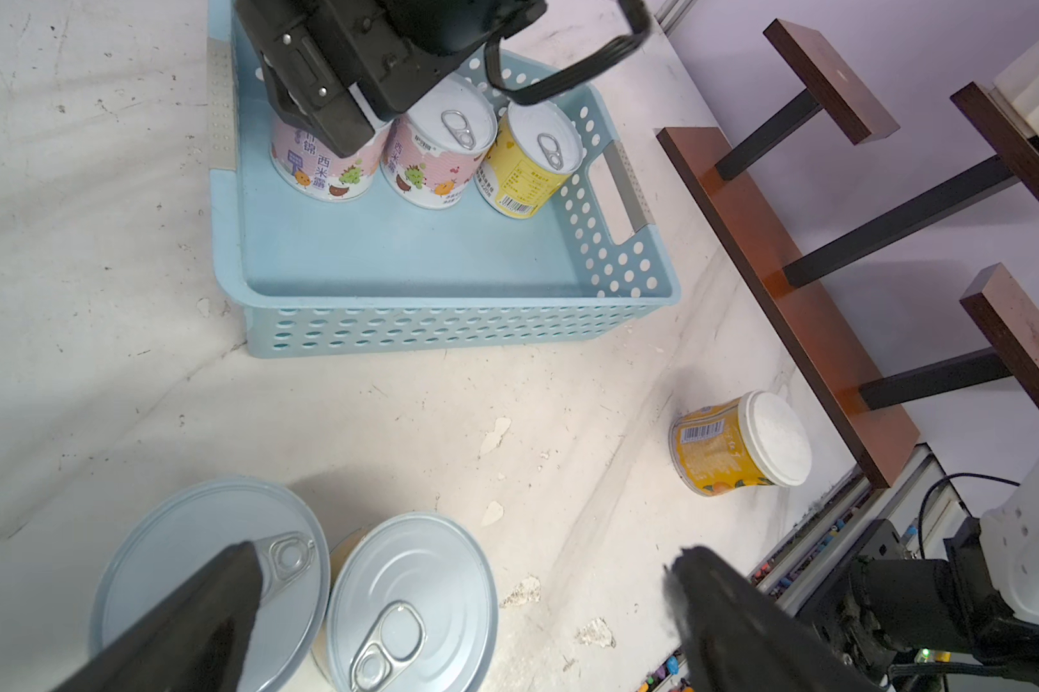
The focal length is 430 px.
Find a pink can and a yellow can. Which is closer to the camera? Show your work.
Pink can: at (441, 138), depth ≈ 29.8 cm
Yellow can: at (535, 154), depth ≈ 33.8 cm
Comparison: 29.8 < 33.8
Closer: pink can
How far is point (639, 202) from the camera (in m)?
0.340
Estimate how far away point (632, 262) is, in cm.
34.4
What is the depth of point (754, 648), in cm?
7.3
